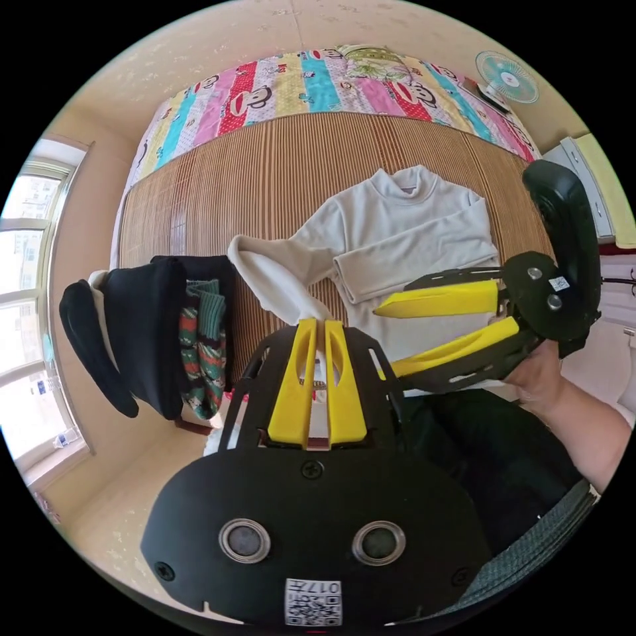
Pixel 367,303 is how far from the camera, in cm? Format: JSON
Answer:
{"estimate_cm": 44.2}
From where this photo was taken, how far away is pixel 295,205, in cm? Format: JSON
Answer:
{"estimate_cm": 42.6}
Give me the range from the camera to pixel 345,233. Give it in cm. Format: JSON
Answer:
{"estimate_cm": 42.4}
How far away from the viewer does pixel 452,260 sit, in cm? Format: JSON
Answer:
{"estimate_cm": 40.5}
Estimate the camera's range to pixel 356,275. Give it in cm. Format: JSON
Answer:
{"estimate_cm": 43.5}
Can you estimate how far pixel 452,260 is from pixel 408,233, in cm? Format: JSON
Answer:
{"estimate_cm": 14.1}
For this image, determine the depth of pixel 408,233. Give it in cm. Format: JSON
Answer:
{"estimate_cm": 41.1}
Estimate depth: pixel 337,194. Give it in cm. Format: JSON
Answer:
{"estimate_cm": 40.7}
